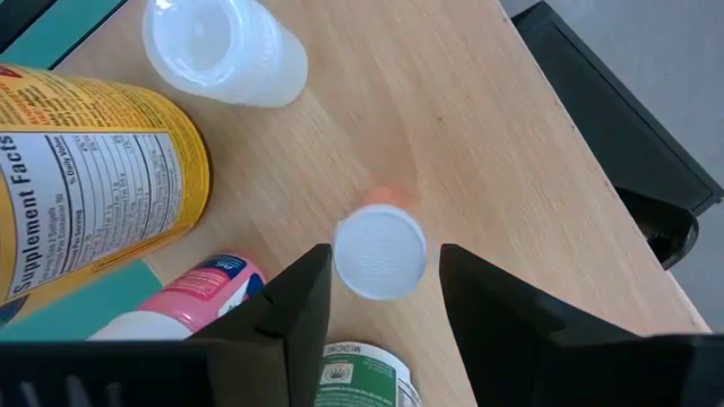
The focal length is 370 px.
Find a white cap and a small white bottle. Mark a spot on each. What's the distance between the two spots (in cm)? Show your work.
White cap: at (380, 248), depth ≈ 9.4 cm
Small white bottle: at (224, 52), depth ≈ 9.8 cm
Difference across the image ≈ 6.6 cm
Depth difference = 9.8 - 9.4 = 0.4 cm
Total distance = √(difference across the image² + depth difference²) = √(6.6² + 0.4²) = 6.6 cm
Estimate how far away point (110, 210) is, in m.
0.109
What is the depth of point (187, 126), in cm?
15.6
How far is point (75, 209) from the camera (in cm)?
9.7
